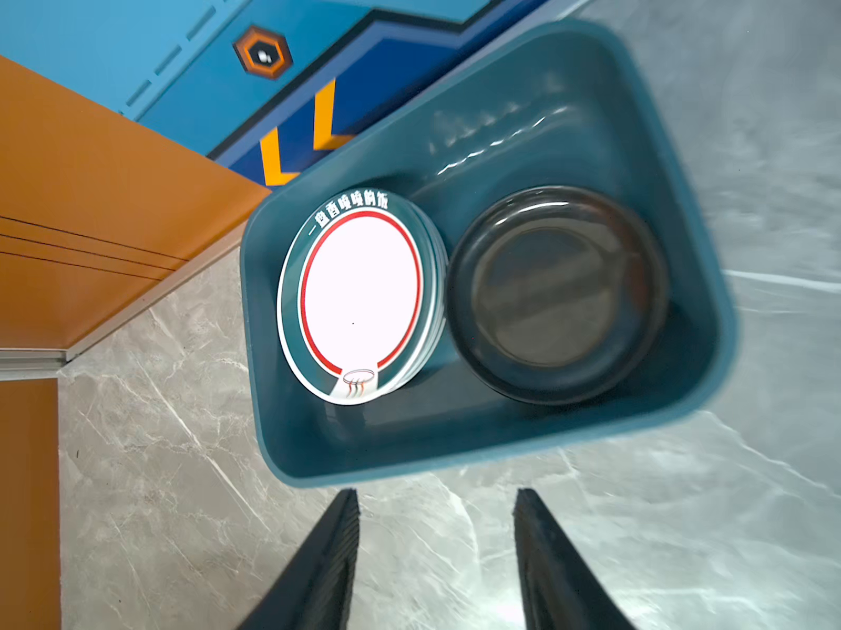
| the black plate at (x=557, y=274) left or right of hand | right |
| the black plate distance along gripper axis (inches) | 7.3 |
